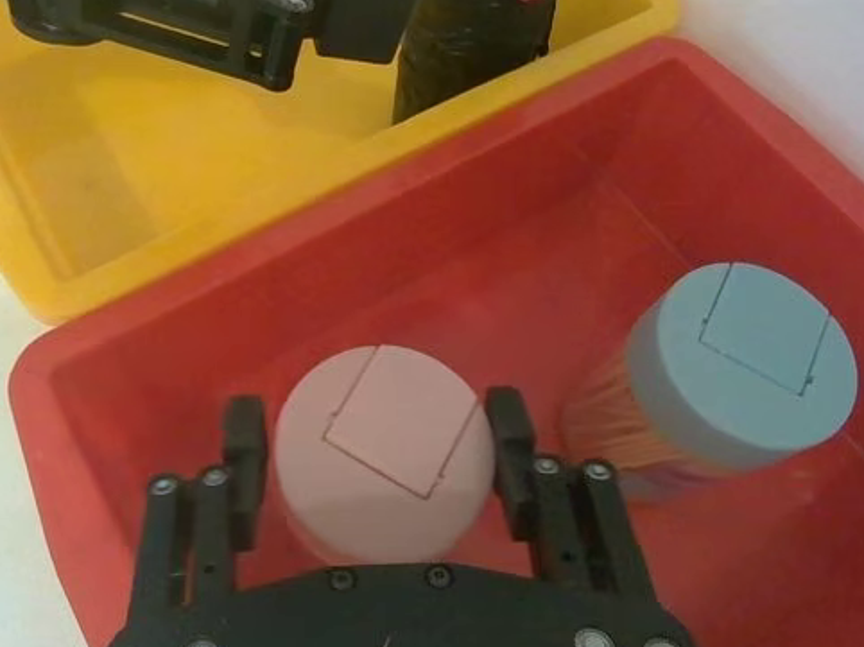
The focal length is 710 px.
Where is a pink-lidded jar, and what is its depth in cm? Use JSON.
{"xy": [380, 448], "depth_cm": 16.1}
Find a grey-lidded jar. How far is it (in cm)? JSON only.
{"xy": [739, 350], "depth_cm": 17.0}
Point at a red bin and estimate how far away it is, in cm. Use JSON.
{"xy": [129, 393], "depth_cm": 20.7}
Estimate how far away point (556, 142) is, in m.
0.239
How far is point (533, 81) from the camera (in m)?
0.228
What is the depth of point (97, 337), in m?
0.180
